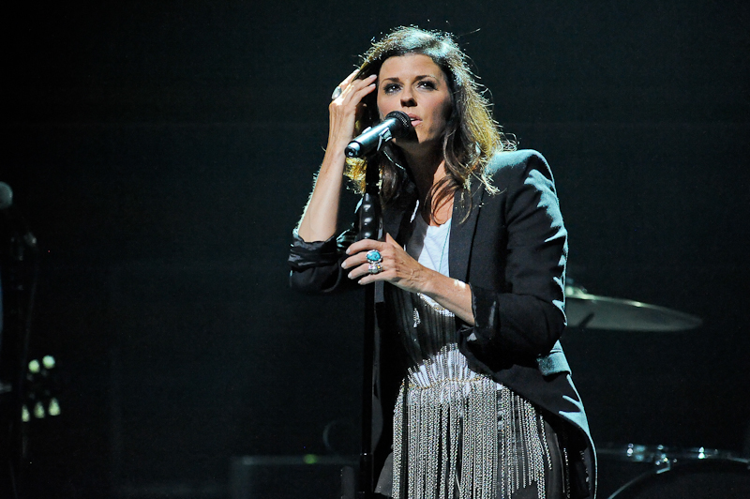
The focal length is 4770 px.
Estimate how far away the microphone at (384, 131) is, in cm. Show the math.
Edges: (344, 150), (411, 121)
Actual size parallel to the image plane ~ 12.3 cm
Size in the image = sqrt((411 - 344)**2 + (150 - 121)**2) = 73 px
Distance from the camera = focal length * actual size / size in the image = 4770 * 12.3 / 73 = 803.7 cm
